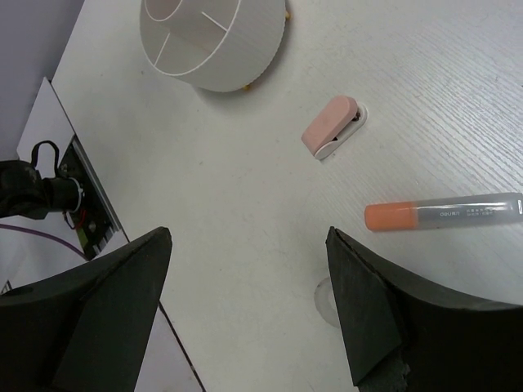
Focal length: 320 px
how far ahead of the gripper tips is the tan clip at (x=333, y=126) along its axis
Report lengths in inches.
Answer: 6.1in ahead.
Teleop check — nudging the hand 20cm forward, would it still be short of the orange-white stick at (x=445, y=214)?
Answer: Nope.
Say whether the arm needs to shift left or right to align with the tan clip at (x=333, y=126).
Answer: Going by the photo, right.
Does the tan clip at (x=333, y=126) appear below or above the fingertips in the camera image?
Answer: In the camera image, the tan clip at (x=333, y=126) is above the fingertips.
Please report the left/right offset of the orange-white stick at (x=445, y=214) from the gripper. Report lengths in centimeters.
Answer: My estimate is 15.7cm to the right.
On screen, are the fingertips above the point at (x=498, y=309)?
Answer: Yep.
